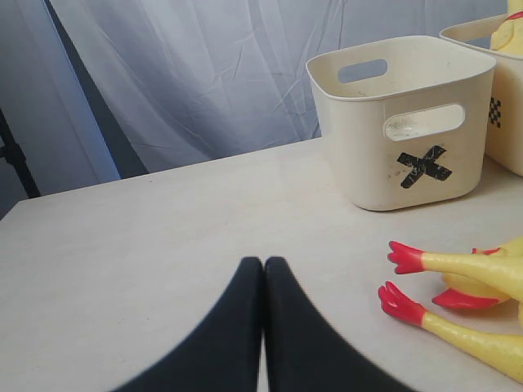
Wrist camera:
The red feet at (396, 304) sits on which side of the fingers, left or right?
right

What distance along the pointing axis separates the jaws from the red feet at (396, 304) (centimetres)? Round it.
about 17 cm

